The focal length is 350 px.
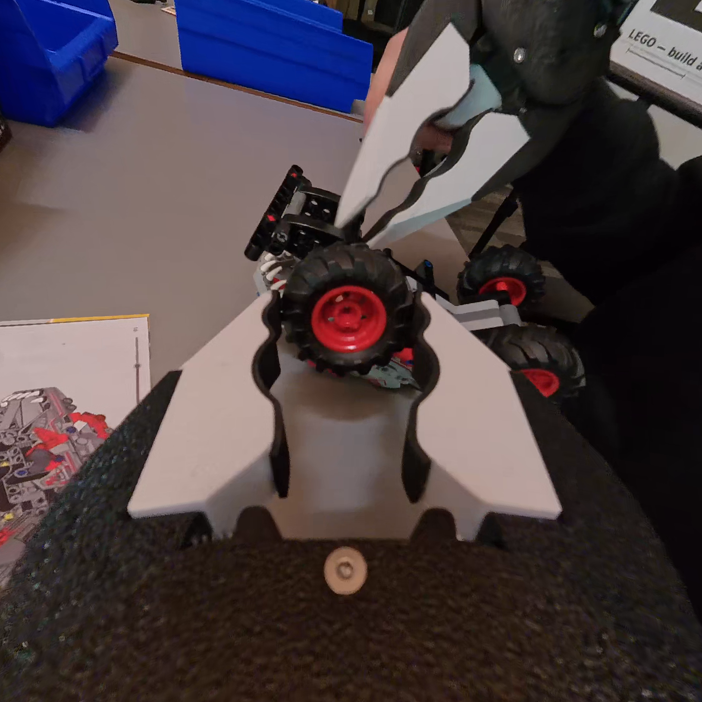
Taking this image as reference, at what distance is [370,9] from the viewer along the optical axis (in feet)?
8.533

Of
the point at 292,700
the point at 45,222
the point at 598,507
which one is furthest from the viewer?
the point at 45,222

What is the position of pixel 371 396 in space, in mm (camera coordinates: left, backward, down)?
(-14, -243, 31)

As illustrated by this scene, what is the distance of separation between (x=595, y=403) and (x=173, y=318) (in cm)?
32.1

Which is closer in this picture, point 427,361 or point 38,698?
point 38,698

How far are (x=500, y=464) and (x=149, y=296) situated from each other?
0.244m

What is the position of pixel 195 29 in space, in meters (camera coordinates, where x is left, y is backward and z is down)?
(0.212, -0.449, -0.441)

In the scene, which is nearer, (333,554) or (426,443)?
(333,554)

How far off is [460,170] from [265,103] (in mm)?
472

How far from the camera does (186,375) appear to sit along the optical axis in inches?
3.59

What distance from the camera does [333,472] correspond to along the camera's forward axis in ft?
0.667

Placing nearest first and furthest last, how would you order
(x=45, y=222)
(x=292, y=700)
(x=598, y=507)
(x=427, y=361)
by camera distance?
(x=292, y=700), (x=598, y=507), (x=427, y=361), (x=45, y=222)

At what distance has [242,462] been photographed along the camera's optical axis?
0.070 meters

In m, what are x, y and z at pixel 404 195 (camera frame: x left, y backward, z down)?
(-0.071, -0.450, -0.208)

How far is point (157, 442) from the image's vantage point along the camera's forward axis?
0.074 m

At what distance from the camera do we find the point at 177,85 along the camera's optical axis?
17.66 inches

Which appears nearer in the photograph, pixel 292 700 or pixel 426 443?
pixel 292 700

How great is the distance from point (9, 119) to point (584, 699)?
496 mm

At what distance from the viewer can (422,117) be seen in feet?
0.514

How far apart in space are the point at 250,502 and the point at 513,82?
0.210 metres

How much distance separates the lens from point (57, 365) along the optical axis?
7.49 inches

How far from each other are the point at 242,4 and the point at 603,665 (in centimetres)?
65.8

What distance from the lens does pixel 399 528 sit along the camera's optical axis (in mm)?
196
